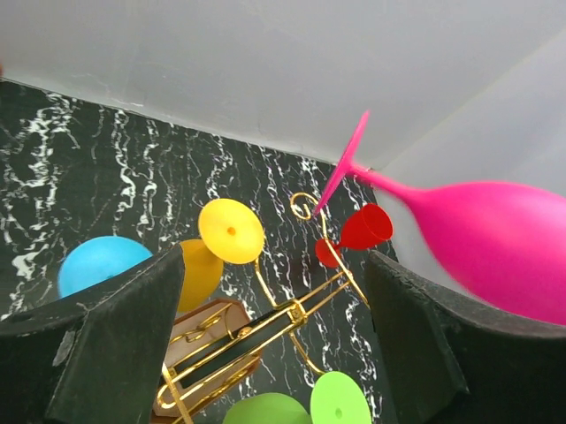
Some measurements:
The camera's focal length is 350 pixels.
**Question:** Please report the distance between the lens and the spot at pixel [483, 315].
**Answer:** Roughly 7.9 cm.

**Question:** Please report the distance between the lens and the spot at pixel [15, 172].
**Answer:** Roughly 53.6 cm.

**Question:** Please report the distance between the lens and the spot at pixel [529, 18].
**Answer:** Roughly 72.0 cm.

